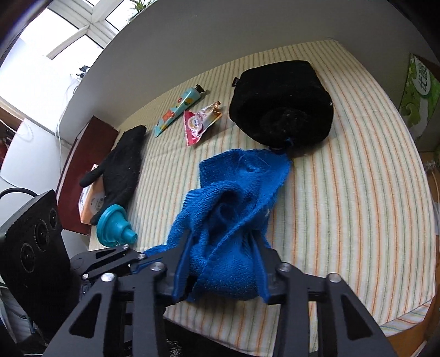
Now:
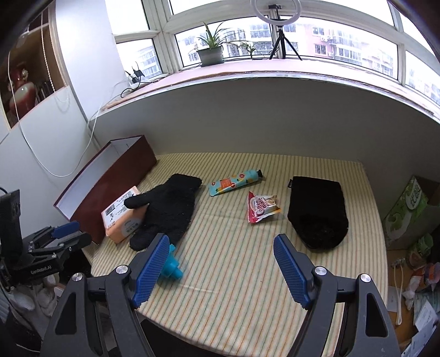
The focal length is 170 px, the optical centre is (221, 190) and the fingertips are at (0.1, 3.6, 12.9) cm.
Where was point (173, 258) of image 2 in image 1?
[120, 219]
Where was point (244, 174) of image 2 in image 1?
[182, 97]
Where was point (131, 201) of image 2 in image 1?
[85, 179]
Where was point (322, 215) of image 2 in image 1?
[275, 94]
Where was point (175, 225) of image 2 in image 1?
[124, 183]
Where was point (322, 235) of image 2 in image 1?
[286, 123]
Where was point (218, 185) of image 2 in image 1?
[162, 122]
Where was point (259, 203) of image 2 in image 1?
[198, 118]
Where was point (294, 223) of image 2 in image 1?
[237, 120]
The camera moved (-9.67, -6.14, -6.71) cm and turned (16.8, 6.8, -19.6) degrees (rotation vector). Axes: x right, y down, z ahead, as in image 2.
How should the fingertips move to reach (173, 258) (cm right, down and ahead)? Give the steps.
Same point in image 1: (120, 219)
Lens distortion: too large to triangulate
Depth by eye ≈ 22.6 cm
Right of the camera ≈ -7.0 cm
Down from the camera ≈ 9.9 cm
From the fingertips = (right, down, depth) - fingertips = (-7.0, 9.9, 22.6) - (0.1, 3.6, 12.9) = (-7.1, 6.3, 9.7) cm
Is that point where the fingertips would close? no
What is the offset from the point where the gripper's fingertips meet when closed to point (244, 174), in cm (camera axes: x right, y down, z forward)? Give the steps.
Same point in image 1: (182, 97)
Lens distortion: large, but it has little effect on this depth
With the camera's turn undone = (182, 97) rotated by (-16.8, -6.8, 19.6) degrees = (189, 142)
Parallax in x = 189 - 244 = -55 px
Pixels from centre = 189 - 221 = -32 px
Depth = (focal length * move right - pixels from centre * move ahead) / parallax = (170 * (-9.67) - (-32) * (-6.71)) / (-55) = (-1643.9 - 214.72) / (-55) = -1858.62 / (-55) = 33.8 cm
Right of the camera ≈ 4.8 cm
Down from the camera ≈ -3.2 cm
From the fingertips = (right, down, depth) - fingertips = (4.8, -3.2, 33.8) - (0.1, 3.6, 12.9) = (4.7, -6.8, 20.9) cm
Is that point where the fingertips would close? no
